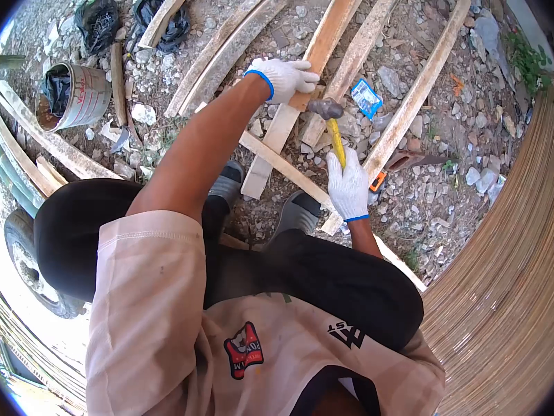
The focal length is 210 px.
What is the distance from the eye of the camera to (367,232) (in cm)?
38.7

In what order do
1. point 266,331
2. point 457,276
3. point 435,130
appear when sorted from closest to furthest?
point 266,331 → point 435,130 → point 457,276

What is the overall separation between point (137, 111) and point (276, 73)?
39.6 centimetres

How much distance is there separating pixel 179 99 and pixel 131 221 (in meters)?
0.396

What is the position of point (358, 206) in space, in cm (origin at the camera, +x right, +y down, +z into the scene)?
(15.6, -0.3, 38.6)

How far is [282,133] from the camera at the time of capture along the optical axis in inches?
19.25

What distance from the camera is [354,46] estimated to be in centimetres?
39.5

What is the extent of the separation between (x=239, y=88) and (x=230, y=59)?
230 millimetres

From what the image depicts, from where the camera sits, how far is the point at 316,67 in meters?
0.402

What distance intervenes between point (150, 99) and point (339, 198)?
1.753ft

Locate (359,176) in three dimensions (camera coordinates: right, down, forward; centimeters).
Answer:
(15.3, -5.8, 37.0)

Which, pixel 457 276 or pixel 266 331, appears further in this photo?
pixel 457 276

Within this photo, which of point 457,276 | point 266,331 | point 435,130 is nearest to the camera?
point 266,331

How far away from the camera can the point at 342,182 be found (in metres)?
0.385

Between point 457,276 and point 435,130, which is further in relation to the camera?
point 457,276

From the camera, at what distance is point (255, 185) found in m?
0.538

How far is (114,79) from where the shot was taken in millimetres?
358

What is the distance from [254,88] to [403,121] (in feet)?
1.486

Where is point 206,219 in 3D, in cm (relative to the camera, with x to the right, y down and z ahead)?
(-17.6, 2.9, 51.6)

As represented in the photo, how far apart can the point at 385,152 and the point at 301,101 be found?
27.7cm

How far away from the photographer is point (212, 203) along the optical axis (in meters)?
0.512

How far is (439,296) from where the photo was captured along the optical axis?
2.169 ft
